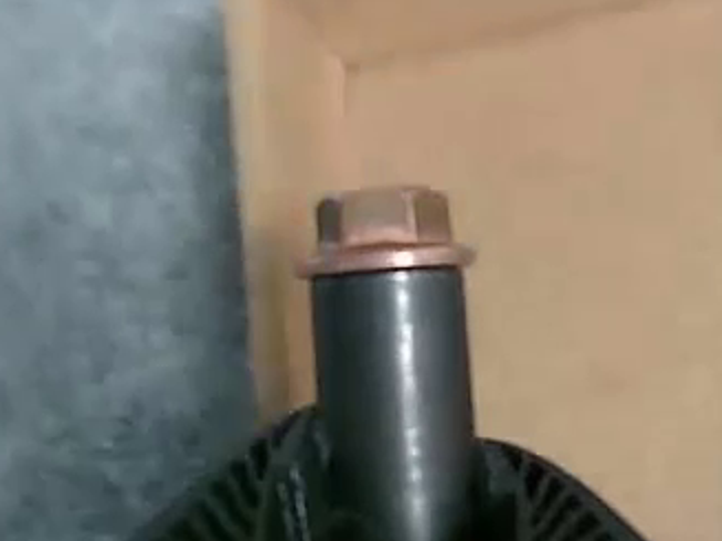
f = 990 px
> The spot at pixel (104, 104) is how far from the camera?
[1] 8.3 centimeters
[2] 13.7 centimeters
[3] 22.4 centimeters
[3]
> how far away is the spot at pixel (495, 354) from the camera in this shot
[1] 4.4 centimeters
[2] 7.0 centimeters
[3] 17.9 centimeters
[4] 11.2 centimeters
[3]
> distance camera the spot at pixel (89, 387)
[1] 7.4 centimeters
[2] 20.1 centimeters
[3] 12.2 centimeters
[2]
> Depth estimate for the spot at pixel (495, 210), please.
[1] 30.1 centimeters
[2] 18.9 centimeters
[2]
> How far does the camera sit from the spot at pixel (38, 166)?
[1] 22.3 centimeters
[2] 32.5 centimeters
[1]
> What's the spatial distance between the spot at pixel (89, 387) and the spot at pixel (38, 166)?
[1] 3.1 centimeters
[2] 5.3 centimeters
[2]
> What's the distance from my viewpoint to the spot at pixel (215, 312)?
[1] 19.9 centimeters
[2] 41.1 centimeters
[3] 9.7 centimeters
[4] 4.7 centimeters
[1]
